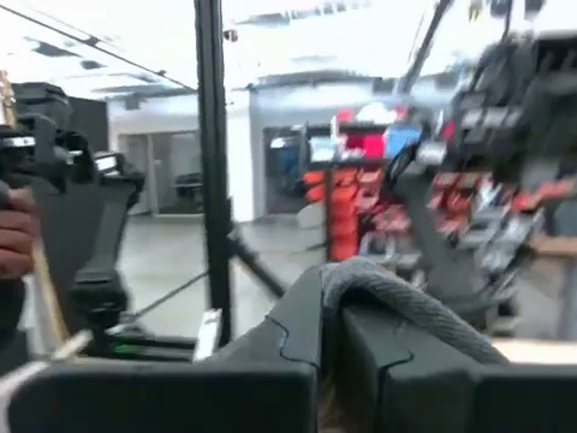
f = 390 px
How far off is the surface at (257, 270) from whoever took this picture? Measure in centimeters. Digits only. 63.2
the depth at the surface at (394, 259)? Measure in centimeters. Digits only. 205.7
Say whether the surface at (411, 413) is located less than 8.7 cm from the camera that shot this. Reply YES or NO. YES
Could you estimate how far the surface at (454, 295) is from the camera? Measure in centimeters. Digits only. 56.4
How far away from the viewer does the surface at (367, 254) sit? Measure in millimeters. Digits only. 2206
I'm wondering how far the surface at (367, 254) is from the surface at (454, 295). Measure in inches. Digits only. 65.3
